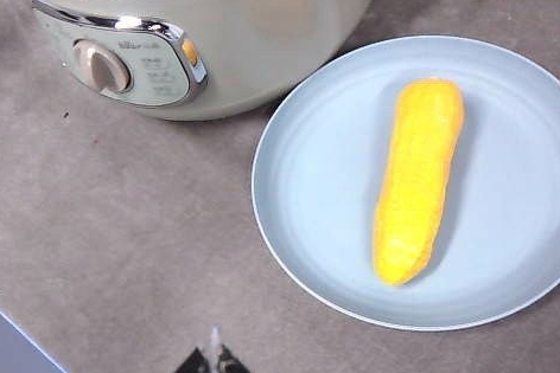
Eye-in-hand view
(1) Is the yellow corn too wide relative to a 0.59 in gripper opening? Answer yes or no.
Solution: yes
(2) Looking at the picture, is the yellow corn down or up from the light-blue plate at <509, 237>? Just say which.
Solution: up
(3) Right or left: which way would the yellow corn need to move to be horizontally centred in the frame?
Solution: left
